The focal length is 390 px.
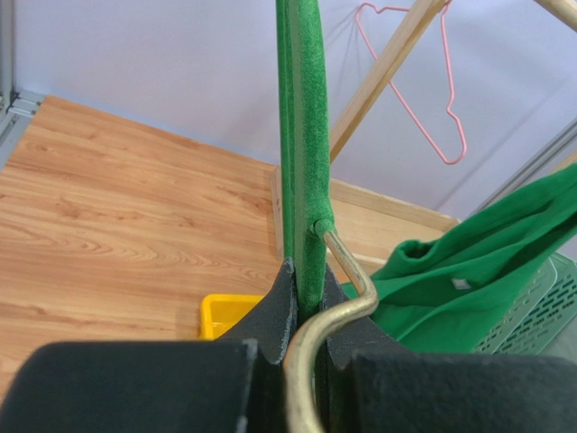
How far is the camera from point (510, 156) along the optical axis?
1015 mm

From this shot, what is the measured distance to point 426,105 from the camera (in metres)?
0.878

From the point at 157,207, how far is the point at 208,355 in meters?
0.705

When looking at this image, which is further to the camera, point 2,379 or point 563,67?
point 563,67

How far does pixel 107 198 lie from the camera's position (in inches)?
26.34

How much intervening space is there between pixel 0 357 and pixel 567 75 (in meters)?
1.151

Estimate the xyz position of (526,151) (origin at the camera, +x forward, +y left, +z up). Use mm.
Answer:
(1007, -639, 176)

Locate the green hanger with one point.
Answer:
(305, 136)

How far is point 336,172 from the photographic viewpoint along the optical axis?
996 mm

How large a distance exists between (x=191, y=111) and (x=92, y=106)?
0.193 meters

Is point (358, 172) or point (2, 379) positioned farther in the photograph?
point (358, 172)

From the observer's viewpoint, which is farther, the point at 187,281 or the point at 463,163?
the point at 463,163

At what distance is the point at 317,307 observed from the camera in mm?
101

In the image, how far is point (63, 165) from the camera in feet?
2.211

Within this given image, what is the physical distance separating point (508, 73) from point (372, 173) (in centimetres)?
38.0

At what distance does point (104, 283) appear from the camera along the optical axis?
1.866 ft

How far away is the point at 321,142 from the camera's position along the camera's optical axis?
96 mm

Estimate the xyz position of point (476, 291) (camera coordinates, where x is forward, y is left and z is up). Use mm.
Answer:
(300, -149, -60)
